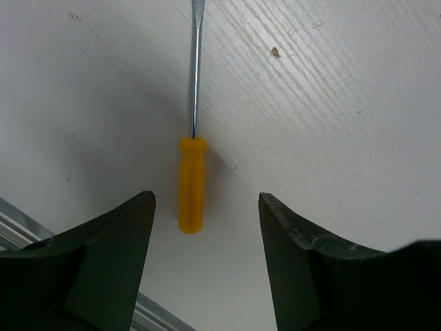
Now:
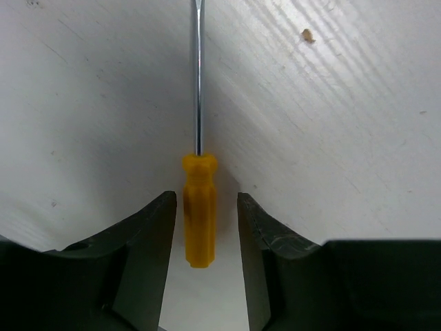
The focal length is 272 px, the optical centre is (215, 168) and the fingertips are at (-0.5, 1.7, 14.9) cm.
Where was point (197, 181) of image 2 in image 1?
[191, 158]
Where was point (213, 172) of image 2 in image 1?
[204, 152]
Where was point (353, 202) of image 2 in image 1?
[313, 182]
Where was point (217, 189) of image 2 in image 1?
[206, 167]
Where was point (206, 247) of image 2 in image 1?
[196, 216]
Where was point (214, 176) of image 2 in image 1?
[204, 155]
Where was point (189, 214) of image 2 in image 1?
[183, 187]
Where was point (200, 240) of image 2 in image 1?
[191, 209]
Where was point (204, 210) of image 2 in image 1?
[196, 184]
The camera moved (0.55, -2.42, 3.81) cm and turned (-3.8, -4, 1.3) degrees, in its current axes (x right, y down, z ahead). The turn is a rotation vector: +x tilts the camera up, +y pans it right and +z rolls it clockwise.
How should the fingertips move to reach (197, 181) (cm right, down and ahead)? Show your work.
Same point in image 1: (191, 158)
Lens distortion: small
Without the rotation = (191, 158) rotated by (3.8, 4, -1.3) degrees = (210, 140)
Disparity in y = 140 − 181 = -41 px
Pixels from centre = 140 − 168 = -28 px
Depth = (focal length × move down − pixels from centre × move ahead) / disparity = (272 × (-2.42) − (-28) × 3.81) / (-41) = (-658.24 − (-106.68)) / (-41) = -551.56 / (-41) = 13.5 cm
Right of the camera = (x − centre x) × depth / focal length = (197 − 215) × 13.5 / 272 = -0.9 cm
Down from the camera = (y − centre y) × depth / focal length = (181 − 168) × 13.5 / 272 = 0.6 cm
From the fingertips = (right, down, depth) − fingertips = (-0.9, 0.6, 13.5) − (-0.5, 1.7, 14.9) = (-0.4, -1.1, -1.4) cm
Would closing now pinch that exact spot? no
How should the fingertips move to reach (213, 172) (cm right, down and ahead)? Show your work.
Same point in image 1: (204, 152)
Lens distortion: small
Without the rotation = (204, 152) rotated by (3.8, 4, -1.3) degrees = (222, 134)
Disparity in y = 134 − 172 = -38 px
Pixels from centre = 134 − 168 = -34 px
Depth = (focal length × move down − pixels from centre × move ahead) / disparity = (272 × (-2.42) − (-34) × 3.81) / (-38) = (-658.24 − (-129.54)) / (-38) = -528.7 / (-38) = 13.9 cm
Right of the camera = (x − centre x) × depth / focal length = (213 − 215) × 13.9 / 272 = -0.1 cm
Down from the camera = (y − centre y) × depth / focal length = (172 − 168) × 13.9 / 272 = 0.2 cm
From the fingertips = (right, down, depth) − fingertips = (-0.1, 0.2, 13.9) − (-0.5, 1.7, 14.9) = (0.4, -1.5, -1.0) cm
Would closing now pinch that exact spot? maybe
